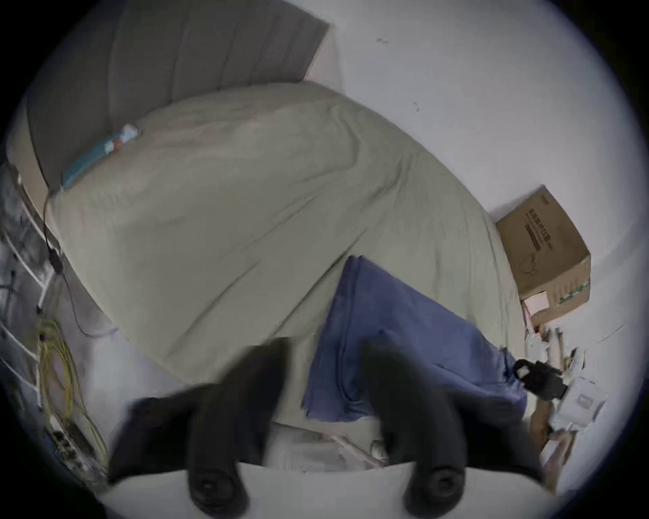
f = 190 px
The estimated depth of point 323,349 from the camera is 0.151 meters.
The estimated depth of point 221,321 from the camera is 0.132 meters.
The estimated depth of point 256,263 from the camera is 0.169 meters.
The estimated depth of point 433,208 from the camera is 0.427 meters.
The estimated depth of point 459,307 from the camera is 0.293 meters.
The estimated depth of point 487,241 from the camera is 0.600 meters.
